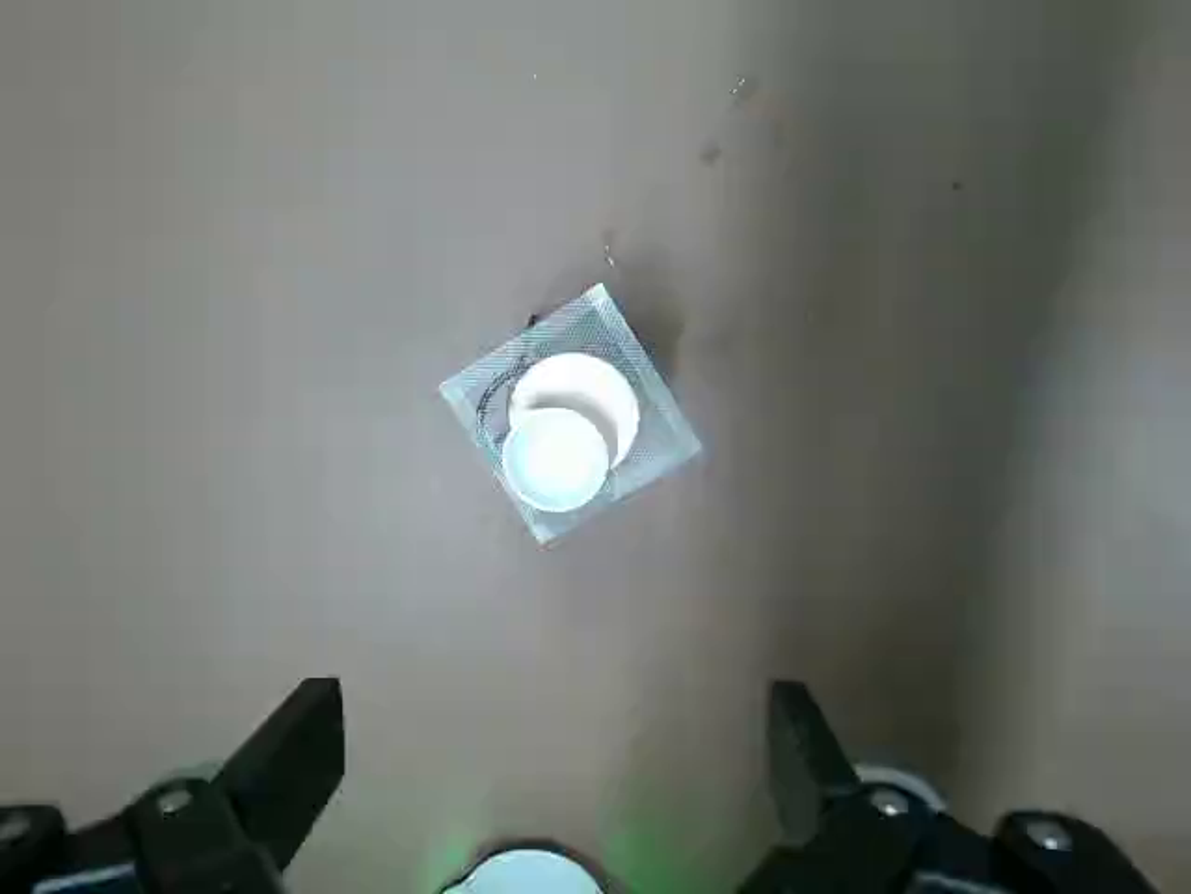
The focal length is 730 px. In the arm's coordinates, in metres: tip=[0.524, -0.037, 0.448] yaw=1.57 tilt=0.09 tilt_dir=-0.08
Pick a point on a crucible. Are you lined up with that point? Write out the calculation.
Crucible: at (564, 429)
Going straight down, the gripper lands at: (597, 435)
Offset right in the image ≈ -0.020 m
Offset up in the image ≈ 0.003 m
Image right, in the arm's axes = (cos(yaw), sin(yaw)) = (cos(1.57), sin(1.57)) = (0.001, 1.000)
Image up, in the arm's axes = (-sin(yaw), cos(yaw)) = (-1.000, 0.001)
Move = offset right * image right + offset up * image up = -0.020 * (0.001, 1.000) + 0.003 * (-1.000, 0.001) = (-0.003, -0.020) m
Goal = tip + move = (0.524, -0.037) + (-0.003, -0.020) = (0.521, -0.057) m
Length of the move = sqrt((-0.003)^2 + (-0.020)^2) = 0.02022 m
Lined up (within 0.02 m)? 0.02022 >= 0.02, so no
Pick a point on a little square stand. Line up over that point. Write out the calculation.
Little square stand: at (655, 447)
Going straight down, the gripper lands at: (597, 435)
Offset right in the image ≈ 0.037 m
Offset up in the image ≈ -0.013 m
Image right, in the arm's axes = (cos(yaw), sin(yaw)) = (cos(1.57), sin(1.57)) = (0.001, 1.000)
Image up, in the arm's axes = (-sin(yaw), cos(yaw)) = (-1.000, 0.001)
Move = offset right * image right + offset up * image up = 0.037 * (0.001, 1.000) + (-0.013) * (-1.000, 0.001) = (0.013, 0.037) m
Goal = tip + move = (0.524, -0.037) + (0.013, 0.037) = (0.537, 0.000) m
Length of the move = sqrt(0.013^2 + 0.037^2) = 0.039 m
Lined up to begin with (within 0.02 m)? 0.039 >= 0.02, so no
